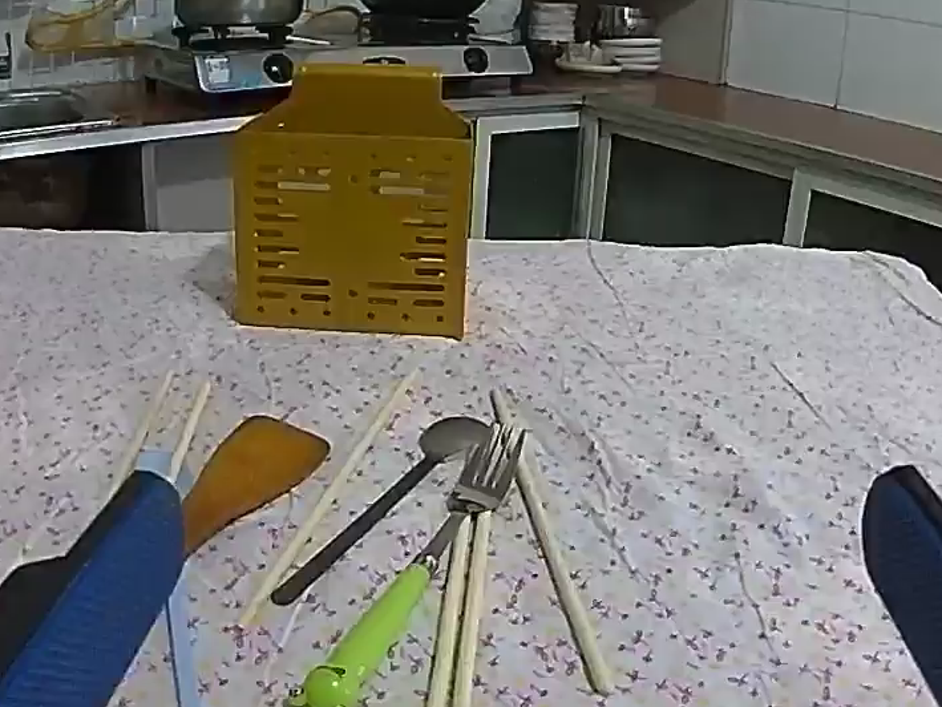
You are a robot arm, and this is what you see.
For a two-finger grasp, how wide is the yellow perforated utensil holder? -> approx. 14.8 centimetres
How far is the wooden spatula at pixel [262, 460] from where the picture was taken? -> approx. 36.4 centimetres
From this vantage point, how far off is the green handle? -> approx. 23.2 centimetres
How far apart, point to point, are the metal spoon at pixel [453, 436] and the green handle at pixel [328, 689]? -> approx. 18.1 centimetres
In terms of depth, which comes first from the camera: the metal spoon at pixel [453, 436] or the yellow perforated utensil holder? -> the metal spoon
